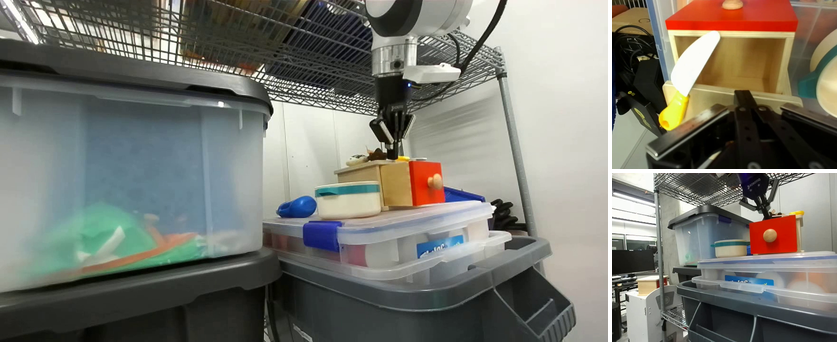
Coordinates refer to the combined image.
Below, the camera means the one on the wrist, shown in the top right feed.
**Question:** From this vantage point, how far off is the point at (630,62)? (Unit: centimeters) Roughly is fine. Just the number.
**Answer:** 45

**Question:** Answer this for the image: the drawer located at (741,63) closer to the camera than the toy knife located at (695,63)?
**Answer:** No

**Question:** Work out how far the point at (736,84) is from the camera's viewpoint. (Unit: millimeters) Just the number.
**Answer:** 265

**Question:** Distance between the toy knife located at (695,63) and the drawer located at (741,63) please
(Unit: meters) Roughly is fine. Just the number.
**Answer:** 0.12

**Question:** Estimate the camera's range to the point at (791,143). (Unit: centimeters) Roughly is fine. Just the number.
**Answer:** 8

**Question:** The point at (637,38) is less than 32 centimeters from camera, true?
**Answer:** No

